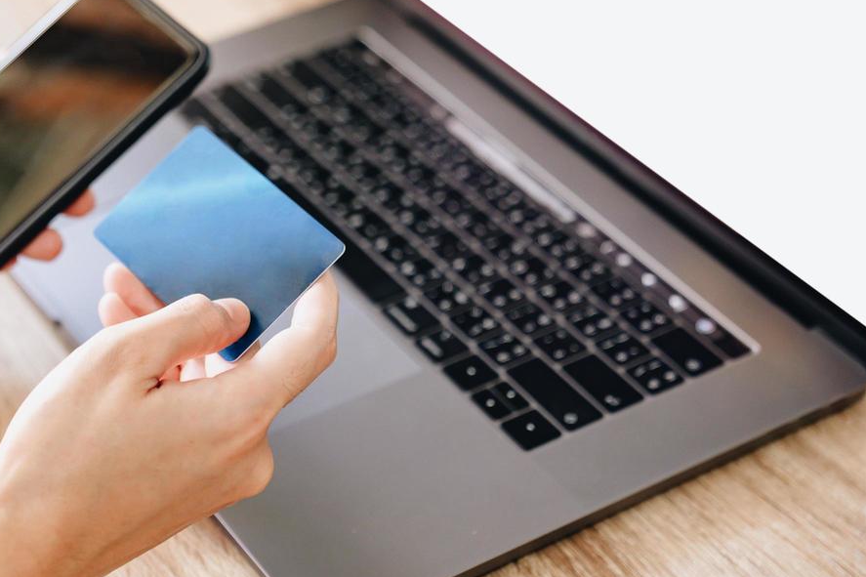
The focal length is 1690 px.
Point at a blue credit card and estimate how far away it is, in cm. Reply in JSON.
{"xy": [220, 233], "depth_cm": 60.0}
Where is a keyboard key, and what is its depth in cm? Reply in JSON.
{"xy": [554, 394], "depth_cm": 61.5}
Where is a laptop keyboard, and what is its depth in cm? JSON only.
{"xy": [464, 249], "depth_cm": 67.3}
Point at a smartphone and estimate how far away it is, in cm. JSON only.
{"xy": [10, 156], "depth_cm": 67.4}
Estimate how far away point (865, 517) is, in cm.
59.7
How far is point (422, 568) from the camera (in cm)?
57.1
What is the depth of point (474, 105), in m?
0.741
